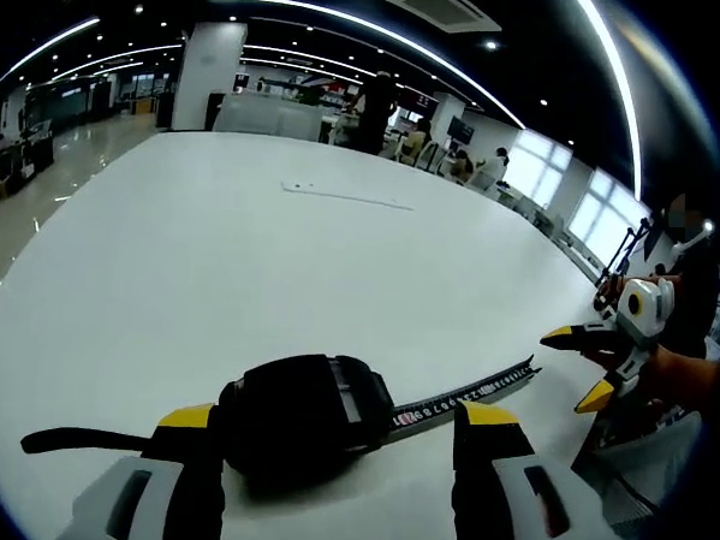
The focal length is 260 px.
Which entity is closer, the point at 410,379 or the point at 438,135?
the point at 410,379

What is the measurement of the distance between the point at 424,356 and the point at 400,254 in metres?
0.183

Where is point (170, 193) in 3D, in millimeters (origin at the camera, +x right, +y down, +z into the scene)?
(-304, -129, 313)

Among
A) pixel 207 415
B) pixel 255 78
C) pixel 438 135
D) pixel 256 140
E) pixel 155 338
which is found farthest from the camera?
pixel 438 135

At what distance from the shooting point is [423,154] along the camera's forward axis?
3.327 m

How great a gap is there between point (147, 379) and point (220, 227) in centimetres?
21.3

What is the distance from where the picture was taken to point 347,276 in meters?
0.295

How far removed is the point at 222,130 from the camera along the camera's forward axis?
0.833 meters

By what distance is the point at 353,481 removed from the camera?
122 millimetres

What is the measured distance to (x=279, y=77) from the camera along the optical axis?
462.5 cm

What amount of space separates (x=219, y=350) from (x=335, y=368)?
12.0 cm

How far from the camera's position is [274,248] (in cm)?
29.0

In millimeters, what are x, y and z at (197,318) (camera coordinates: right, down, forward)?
(-136, 39, 179)

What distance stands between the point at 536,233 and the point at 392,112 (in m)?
2.710

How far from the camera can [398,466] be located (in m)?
0.139

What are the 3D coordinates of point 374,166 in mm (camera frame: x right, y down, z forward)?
(53, -369, 854)

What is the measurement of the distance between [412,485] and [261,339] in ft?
0.536

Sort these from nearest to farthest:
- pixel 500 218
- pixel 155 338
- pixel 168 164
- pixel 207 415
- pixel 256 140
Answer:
pixel 207 415, pixel 155 338, pixel 168 164, pixel 256 140, pixel 500 218

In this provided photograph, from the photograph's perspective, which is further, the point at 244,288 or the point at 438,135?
the point at 438,135

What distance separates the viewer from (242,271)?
242 mm

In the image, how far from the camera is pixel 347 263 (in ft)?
1.030

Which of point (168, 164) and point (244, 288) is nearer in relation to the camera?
point (244, 288)

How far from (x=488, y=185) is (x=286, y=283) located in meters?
4.706
